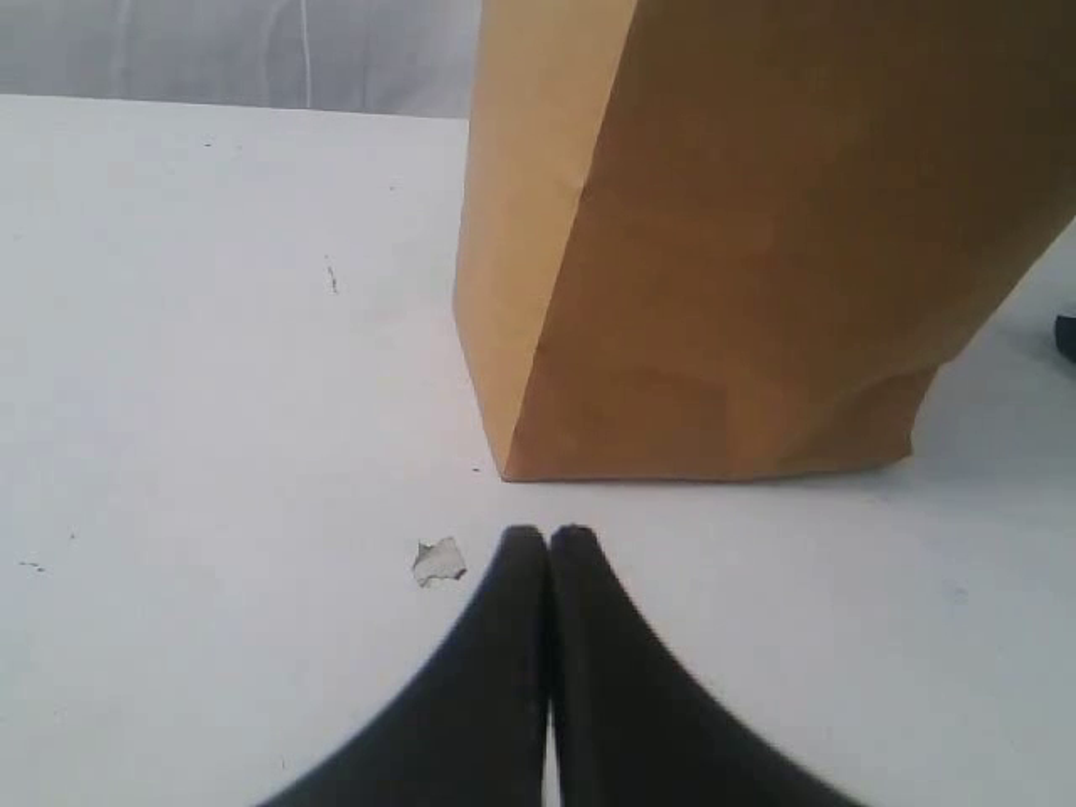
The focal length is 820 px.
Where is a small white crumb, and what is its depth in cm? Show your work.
Pixel: (439, 562)
Endpoints: (412, 567), (461, 555)
Apparent span = √((461 - 412)² + (567 - 555)²) = 50 px
Actual span ≈ 1.9 cm
Depth = focal length · actual span / apparent span = 820 · 1.9 / 50 = 31.2 cm
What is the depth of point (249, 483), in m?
0.326
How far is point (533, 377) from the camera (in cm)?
31.7
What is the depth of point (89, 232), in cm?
45.8
